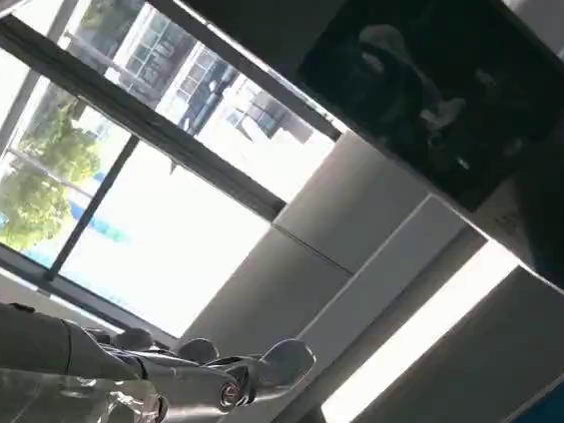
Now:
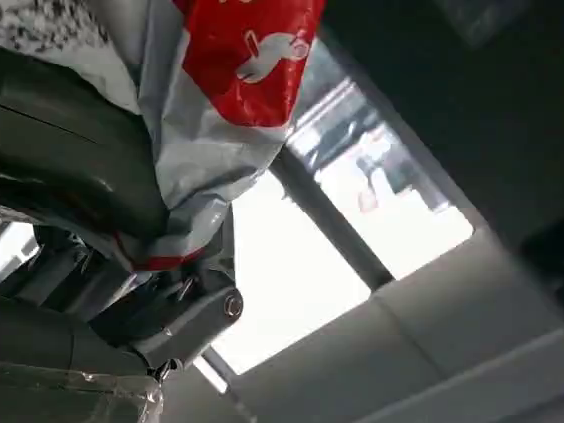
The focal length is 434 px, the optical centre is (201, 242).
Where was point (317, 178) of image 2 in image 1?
[196, 138]
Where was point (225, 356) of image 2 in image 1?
[165, 329]
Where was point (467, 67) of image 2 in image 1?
out of view
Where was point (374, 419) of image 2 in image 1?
[309, 332]
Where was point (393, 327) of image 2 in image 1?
[299, 246]
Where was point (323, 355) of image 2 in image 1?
[251, 294]
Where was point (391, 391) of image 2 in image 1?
[315, 303]
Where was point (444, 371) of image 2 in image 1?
[350, 270]
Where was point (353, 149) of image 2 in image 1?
[220, 106]
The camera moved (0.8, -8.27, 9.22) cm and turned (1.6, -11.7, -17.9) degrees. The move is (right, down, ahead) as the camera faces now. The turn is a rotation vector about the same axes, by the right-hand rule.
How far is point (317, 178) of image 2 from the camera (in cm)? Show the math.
In image 1: (196, 138)
Lens distortion: small
Corrected for the turn = (196, 138) rotated by (-1.6, 11.7, 17.9) degrees = (315, 166)
Disparity in y = 166 - 178 = -12 px
Pixels from centre = 166 - 242 = -76 px
Depth = (focal length * move down - pixels from centre * move ahead) / disparity = (434 * (-8.27) - (-76) * 9.22) / (-12) = (-3589.18 - (-700.72)) / (-12) = -2888.46 / (-12) = 240.7 cm
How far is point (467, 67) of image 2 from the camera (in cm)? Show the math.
In image 1: out of view, so can't triangulate
Estimated depth ~ 23.3 cm
